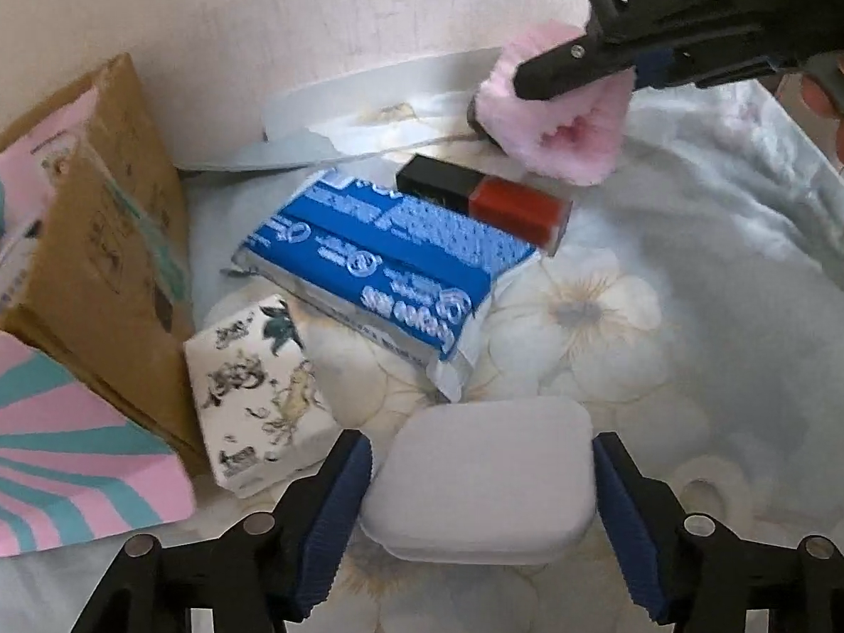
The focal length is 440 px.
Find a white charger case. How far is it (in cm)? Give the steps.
Position in the image: (493, 482)
Edge pixels: (373, 480), (594, 480)
Size in pixels = 594 − 373 = 221 px
Actual size ≈ 5.8 cm
Depth = focal length × actual size ÷ size in pixels = 440 × 5.8 ÷ 221 = 11.5 cm
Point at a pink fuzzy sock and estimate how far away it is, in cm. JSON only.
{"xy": [569, 139], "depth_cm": 18.6}
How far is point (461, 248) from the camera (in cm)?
17.1
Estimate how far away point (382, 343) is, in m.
0.17
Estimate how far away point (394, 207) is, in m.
0.18
